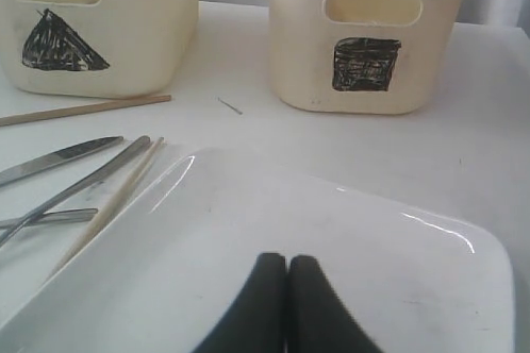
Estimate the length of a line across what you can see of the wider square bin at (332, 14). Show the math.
True span ~ 16.3 cm
Opposite edges: (269, 14), (456, 14)
Apparent span = 456 - 269 = 187 px
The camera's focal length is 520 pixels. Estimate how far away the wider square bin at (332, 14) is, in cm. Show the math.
Depth = focal length * true span / apparent span = 520 * 16.3 / 187 = 45.3 cm
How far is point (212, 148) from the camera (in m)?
0.43
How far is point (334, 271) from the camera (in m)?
0.34
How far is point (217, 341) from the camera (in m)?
0.08
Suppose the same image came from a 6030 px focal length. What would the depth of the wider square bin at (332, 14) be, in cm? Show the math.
Depth = focal length * true span / apparent span = 6030 * 16.3 / 187 = 525.6 cm
